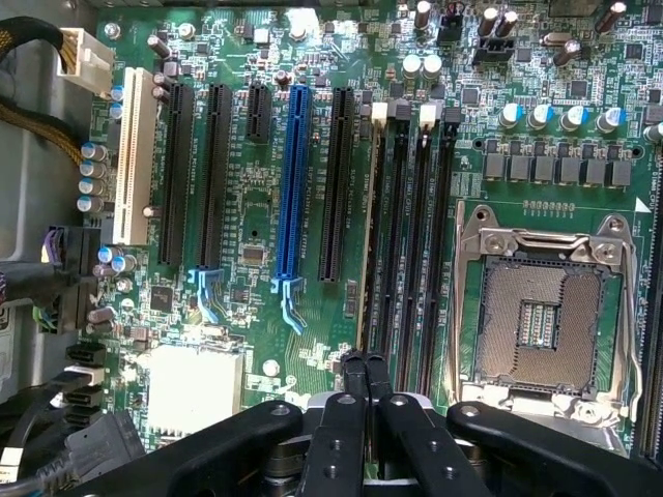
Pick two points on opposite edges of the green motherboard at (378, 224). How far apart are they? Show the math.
True span ≈ 23.5 cm
Edges: (148, 223), (653, 227)
Span in the image = sqrt((653 - 148)^2 + (227 - 223)^2) = 505 px
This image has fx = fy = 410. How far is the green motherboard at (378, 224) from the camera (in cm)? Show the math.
Depth = focal length * true span / span in the image = 410 * 23.5 / 505 = 19.1 cm
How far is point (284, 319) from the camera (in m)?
0.199
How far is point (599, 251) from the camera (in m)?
0.172
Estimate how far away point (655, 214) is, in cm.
17.3
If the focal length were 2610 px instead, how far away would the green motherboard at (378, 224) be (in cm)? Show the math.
Depth = focal length * true span / span in the image = 2610 * 23.5 / 505 = 121.5 cm
